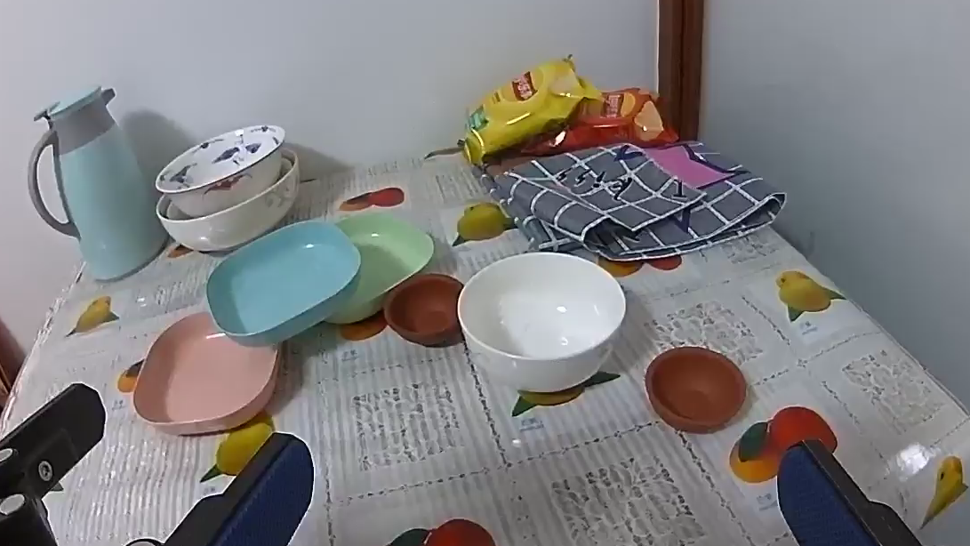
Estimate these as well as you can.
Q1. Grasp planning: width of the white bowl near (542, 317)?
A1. It's about 117mm across.

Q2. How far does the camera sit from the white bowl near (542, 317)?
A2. Close to 442mm.

